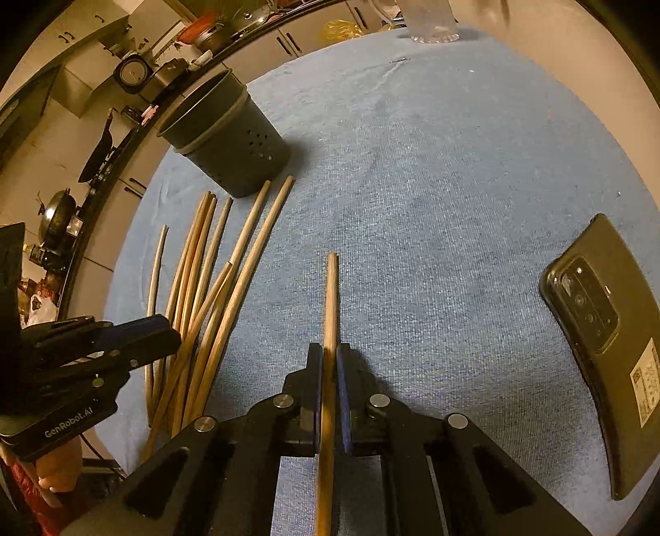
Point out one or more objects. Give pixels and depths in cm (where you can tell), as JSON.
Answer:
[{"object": "cup", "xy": [231, 144], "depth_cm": 16.1}, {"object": "black phone", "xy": [597, 330]}, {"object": "clear glass vessel", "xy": [429, 24]}, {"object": "single chopstick", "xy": [331, 297], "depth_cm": 13.7}]

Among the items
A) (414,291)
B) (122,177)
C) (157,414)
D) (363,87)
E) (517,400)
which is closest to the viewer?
(517,400)

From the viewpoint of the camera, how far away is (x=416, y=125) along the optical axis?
161mm

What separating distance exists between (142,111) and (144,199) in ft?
5.036

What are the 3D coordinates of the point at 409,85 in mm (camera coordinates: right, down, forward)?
(84, -200, 184)

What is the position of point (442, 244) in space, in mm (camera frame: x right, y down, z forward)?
(62, -21, 123)

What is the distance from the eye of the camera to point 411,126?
6.39 inches

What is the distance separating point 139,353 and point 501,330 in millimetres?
194

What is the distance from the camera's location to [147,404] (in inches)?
6.76

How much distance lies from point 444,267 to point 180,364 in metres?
0.191

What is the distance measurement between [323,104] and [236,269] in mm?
201

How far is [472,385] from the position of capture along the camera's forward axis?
0.094 meters

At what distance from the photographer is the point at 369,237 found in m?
0.144

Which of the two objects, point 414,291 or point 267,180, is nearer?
point 414,291

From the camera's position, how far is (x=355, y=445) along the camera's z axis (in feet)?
0.210

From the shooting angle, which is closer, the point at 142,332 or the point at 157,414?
the point at 142,332

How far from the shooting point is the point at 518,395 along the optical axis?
0.267ft

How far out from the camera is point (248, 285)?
17.2cm
